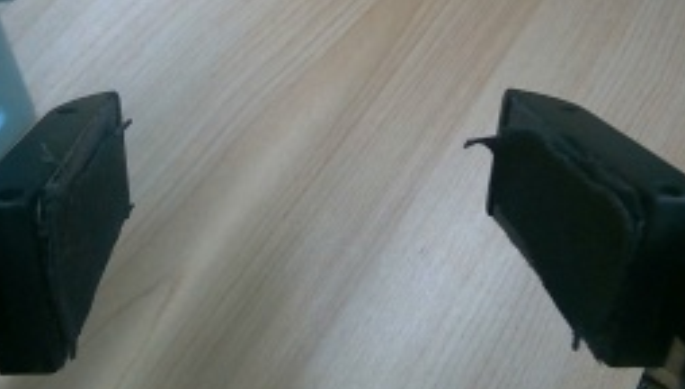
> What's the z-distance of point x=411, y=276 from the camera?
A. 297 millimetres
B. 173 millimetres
B
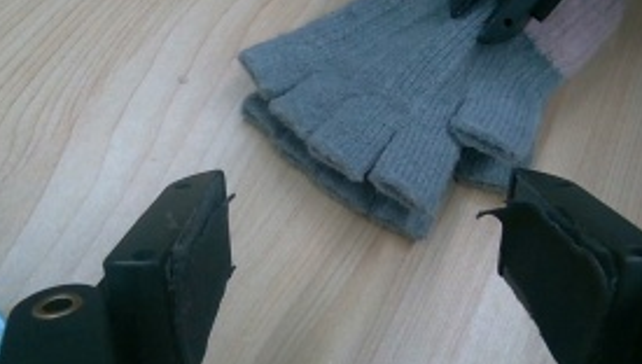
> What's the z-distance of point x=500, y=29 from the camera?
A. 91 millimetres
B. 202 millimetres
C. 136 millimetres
B
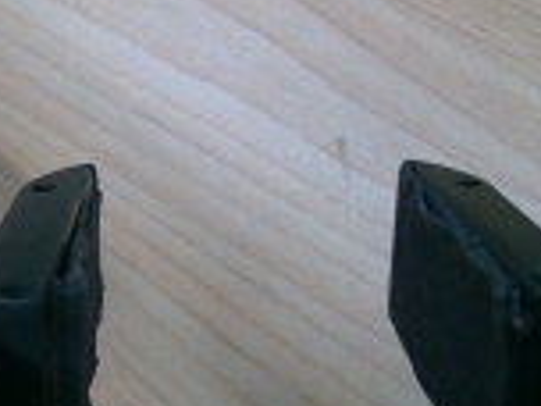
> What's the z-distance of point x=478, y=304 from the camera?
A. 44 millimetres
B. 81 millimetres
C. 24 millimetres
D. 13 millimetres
B
